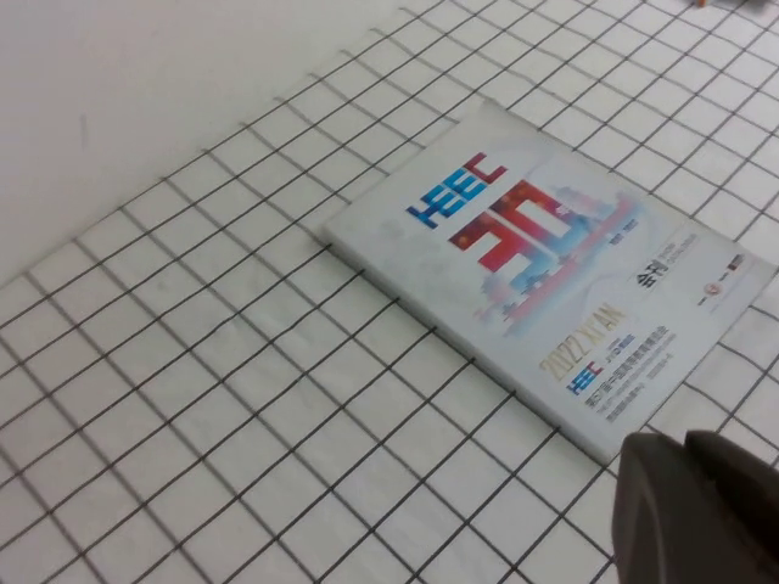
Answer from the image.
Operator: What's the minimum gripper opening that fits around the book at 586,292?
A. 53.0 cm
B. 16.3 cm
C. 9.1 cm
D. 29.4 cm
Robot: D
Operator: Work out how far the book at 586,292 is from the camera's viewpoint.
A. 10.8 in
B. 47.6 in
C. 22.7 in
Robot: C
